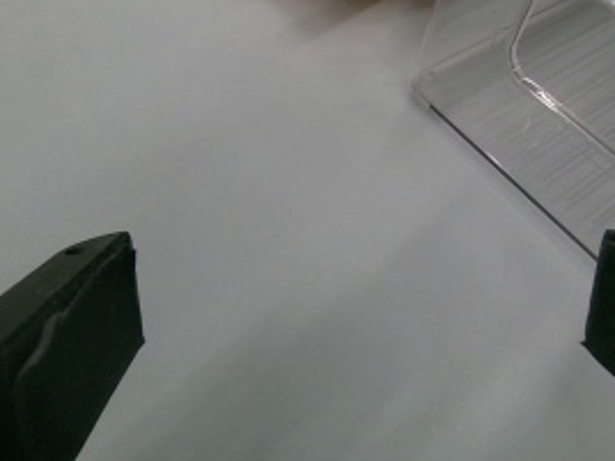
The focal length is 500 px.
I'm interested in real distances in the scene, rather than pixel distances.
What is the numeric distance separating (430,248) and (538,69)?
0.314ft

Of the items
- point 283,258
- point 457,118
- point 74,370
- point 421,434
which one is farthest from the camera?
point 457,118

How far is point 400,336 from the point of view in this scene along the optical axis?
0.463 feet

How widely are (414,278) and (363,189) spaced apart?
0.03 meters

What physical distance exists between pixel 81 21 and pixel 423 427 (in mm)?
190

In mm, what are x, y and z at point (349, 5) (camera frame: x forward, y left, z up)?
(207, -18, 95)

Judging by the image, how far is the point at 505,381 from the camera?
0.14m

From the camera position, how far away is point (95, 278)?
7.5 centimetres

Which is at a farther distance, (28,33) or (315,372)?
(28,33)

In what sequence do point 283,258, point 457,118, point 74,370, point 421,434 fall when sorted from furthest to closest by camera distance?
1. point 457,118
2. point 283,258
3. point 421,434
4. point 74,370

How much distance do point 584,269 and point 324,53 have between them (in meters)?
0.12

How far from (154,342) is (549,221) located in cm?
12.8

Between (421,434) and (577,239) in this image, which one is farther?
(577,239)

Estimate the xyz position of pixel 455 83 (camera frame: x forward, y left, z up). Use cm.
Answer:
(18.8, -5.7, 5.6)

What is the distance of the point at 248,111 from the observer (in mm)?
177

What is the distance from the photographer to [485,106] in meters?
0.18

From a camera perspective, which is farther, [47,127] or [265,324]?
[47,127]

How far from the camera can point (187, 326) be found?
0.14 m

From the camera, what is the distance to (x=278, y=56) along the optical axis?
0.625 feet

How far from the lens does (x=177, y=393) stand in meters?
0.13

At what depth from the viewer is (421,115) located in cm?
18.0

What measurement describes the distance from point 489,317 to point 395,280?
0.03m

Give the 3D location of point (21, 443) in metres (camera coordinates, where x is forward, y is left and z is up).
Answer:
(0.059, 0.034, -0.025)
